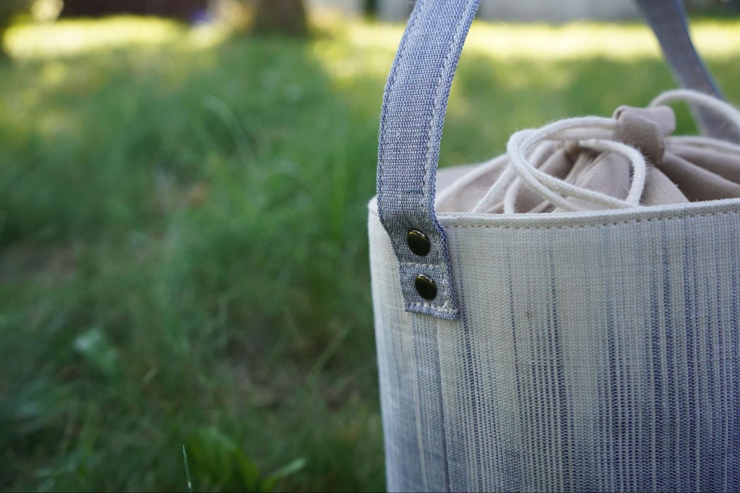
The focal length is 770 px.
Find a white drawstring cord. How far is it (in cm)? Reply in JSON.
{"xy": [558, 186], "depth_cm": 35.7}
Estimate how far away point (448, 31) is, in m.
0.352
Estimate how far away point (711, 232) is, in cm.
33.1
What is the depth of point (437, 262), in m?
0.353
